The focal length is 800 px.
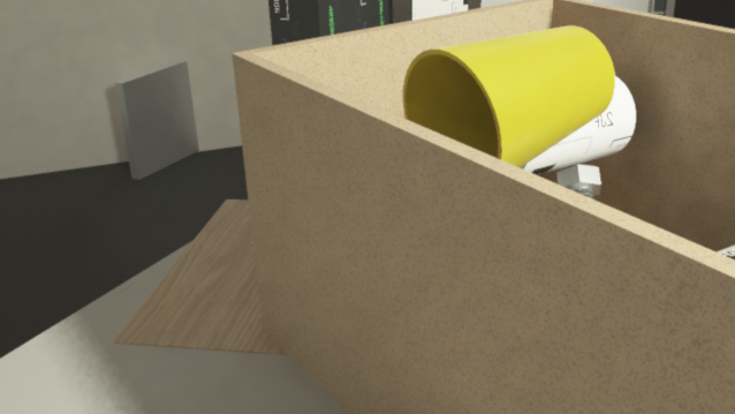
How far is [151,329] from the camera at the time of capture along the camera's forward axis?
64.1cm

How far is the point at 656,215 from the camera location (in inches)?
25.23

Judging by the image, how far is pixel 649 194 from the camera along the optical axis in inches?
25.24

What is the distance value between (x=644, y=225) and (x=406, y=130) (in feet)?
0.448

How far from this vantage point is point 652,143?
0.625 meters

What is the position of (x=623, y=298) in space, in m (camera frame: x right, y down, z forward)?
(0.096, 0.034, 0.297)

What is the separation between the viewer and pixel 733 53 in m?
0.546

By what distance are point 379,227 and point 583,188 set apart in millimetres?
226

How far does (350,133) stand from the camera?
17.08 inches

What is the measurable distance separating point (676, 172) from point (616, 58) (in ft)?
0.334

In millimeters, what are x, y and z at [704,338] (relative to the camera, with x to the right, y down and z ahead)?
(115, 45, 270)

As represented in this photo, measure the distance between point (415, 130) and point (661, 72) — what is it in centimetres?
29.8

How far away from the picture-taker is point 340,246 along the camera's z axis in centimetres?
48.0

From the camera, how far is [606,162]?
67.0cm

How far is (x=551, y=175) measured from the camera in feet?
2.399

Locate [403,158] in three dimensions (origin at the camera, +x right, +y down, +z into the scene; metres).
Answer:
(0.018, -0.024, 0.397)
